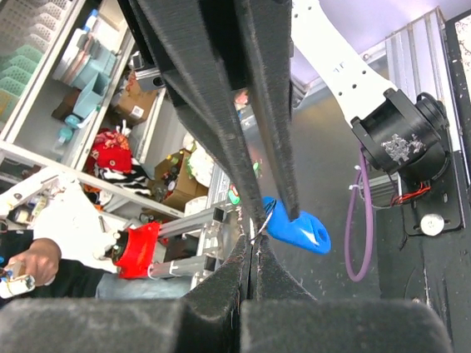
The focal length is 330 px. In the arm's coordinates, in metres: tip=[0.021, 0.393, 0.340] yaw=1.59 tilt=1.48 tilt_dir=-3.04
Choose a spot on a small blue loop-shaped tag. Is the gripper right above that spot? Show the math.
Small blue loop-shaped tag: at (305, 233)
Going straight down, the gripper lands at: (466, 334)
Offset right in the picture ≈ 0.020 m, ignoring height (the point only appears left of the landing spot because of the viewpoint)
Offset up in the picture ≈ 0.002 m
Picture right, in the arm's axes = (cos(yaw), sin(yaw)) = (cos(1.59), sin(1.59)) = (-0.019, 1.000)
Picture up, in the arm's axes = (-sin(yaw), cos(yaw)) = (-1.000, -0.019)
Move = offset right * picture right + offset up * picture up = 0.020 * (-0.019, 1.000) + 0.002 * (-1.000, -0.019) = (-0.002, 0.020) m
Goal = tip + move = (0.021, 0.393) + (-0.002, 0.020) = (0.019, 0.413) m
Length of the move = sqrt((-0.002)^2 + 0.020^2) = 0.02010 m
Lined up (within 0.02 m)? 0.02010 >= 0.02, so no
